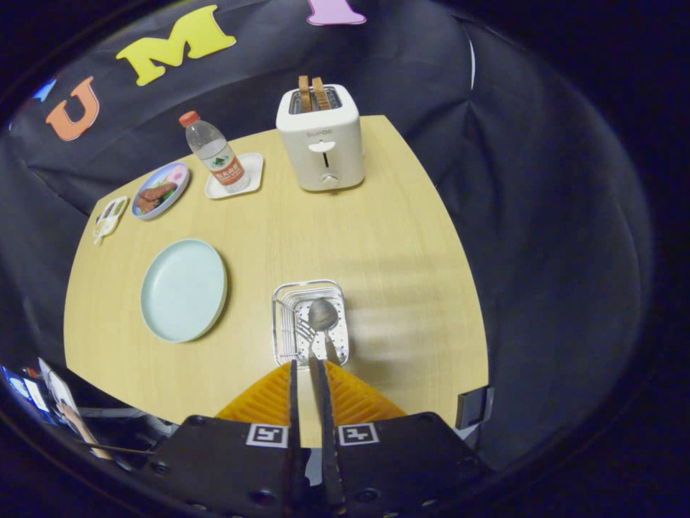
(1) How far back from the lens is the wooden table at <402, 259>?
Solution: 357 millimetres
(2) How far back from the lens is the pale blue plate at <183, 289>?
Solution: 343 millimetres
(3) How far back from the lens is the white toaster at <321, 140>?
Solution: 296 millimetres
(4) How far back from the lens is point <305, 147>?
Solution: 304 millimetres
